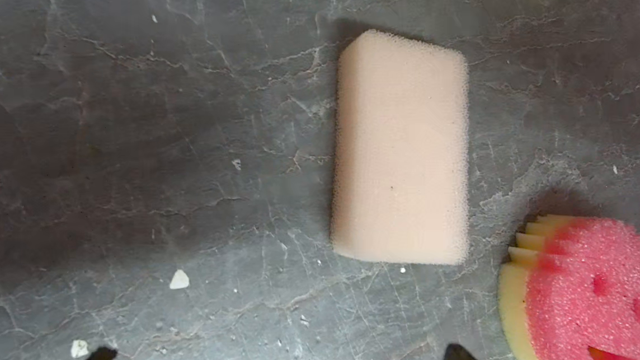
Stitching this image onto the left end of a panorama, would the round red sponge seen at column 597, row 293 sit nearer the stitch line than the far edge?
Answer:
yes
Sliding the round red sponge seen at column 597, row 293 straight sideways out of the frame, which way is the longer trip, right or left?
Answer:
left
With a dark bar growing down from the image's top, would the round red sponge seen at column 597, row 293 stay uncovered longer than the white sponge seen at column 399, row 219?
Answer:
yes
